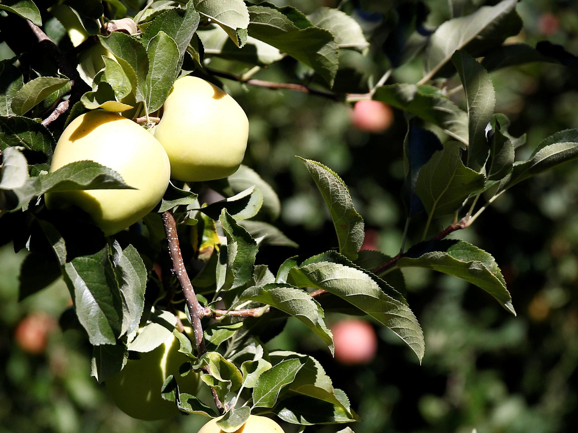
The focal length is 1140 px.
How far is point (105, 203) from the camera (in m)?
0.645
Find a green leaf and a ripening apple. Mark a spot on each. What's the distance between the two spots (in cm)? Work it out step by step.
Green leaf: at (565, 152), depth ≈ 72.1 cm
Ripening apple: at (118, 157), depth ≈ 64.6 cm
Difference across the image ≈ 26.7 cm
Depth difference = 72.1 - 64.6 = 7.5 cm
Distance = √(difference across the image² + depth difference²) = √(26.7² + 7.5²) = 27.7 cm
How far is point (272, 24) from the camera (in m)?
0.758
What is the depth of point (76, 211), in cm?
65.5
